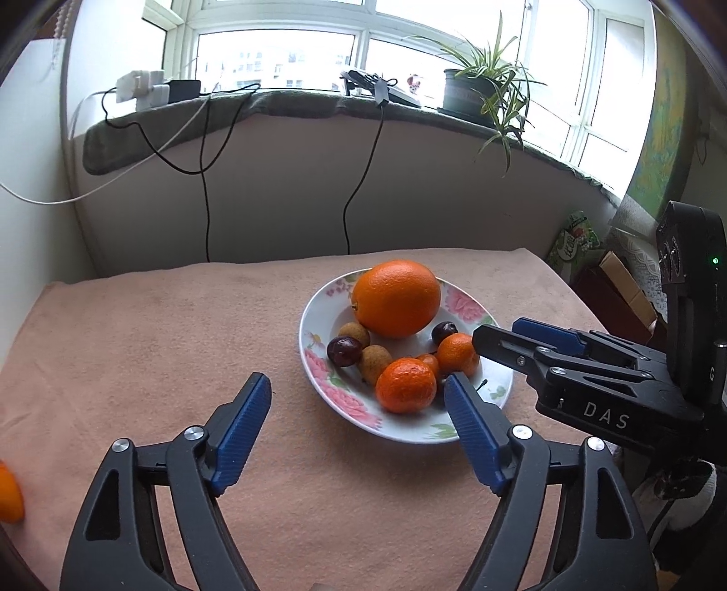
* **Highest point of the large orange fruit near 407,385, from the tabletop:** 1.8 inches.
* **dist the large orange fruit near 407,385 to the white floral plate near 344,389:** 1.8 inches.
